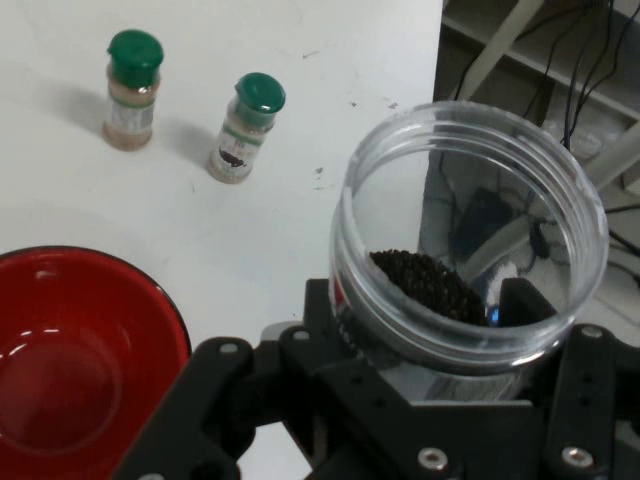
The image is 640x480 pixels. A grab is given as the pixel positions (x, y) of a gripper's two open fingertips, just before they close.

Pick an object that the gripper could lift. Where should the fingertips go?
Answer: [[214, 100], [286, 132]]

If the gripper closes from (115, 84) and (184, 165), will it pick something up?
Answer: No

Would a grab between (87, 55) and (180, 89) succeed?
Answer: Yes

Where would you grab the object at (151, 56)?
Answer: [[90, 68], [173, 86]]

